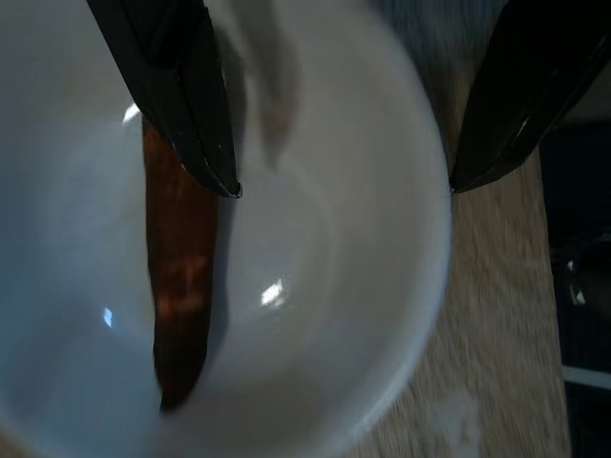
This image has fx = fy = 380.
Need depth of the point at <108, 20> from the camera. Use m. about 0.062m
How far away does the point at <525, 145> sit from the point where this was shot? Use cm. about 8.3cm
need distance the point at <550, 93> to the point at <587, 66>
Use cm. about 0.7cm
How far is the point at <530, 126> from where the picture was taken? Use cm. about 7.8cm
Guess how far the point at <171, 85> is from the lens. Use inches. about 2.7in
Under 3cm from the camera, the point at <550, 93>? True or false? false
